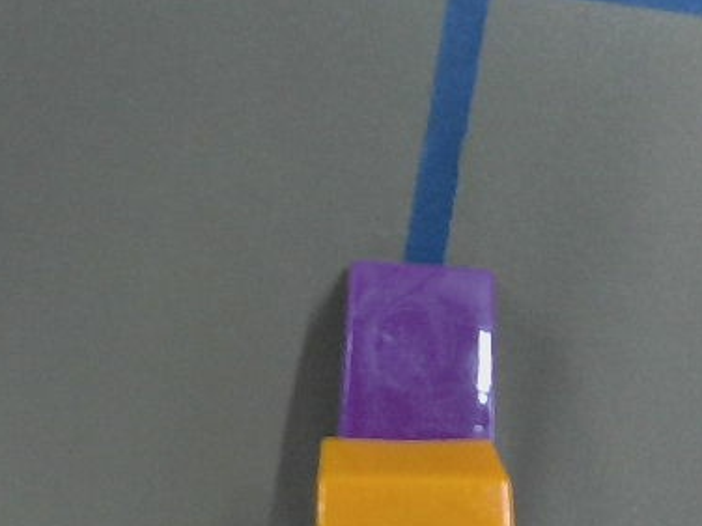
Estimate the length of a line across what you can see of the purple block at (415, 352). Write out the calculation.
True size ≈ 3.0 cm
Edges: (346, 349), (491, 356)
Size in pixels = sqrt((491 - 346)^2 + (356 - 349)^2) = 145 px
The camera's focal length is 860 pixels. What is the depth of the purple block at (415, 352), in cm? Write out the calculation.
Distance from the camera = focal length * true size / size in pixels = 860 * 3.0 / 145 = 17.8 cm
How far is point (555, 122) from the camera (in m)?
0.204
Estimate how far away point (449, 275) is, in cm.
18.3
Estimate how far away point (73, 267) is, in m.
0.207
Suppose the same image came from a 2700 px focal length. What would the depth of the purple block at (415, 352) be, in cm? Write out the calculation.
Distance from the camera = focal length * true size / size in pixels = 2700 * 3.0 / 145 = 55.9 cm
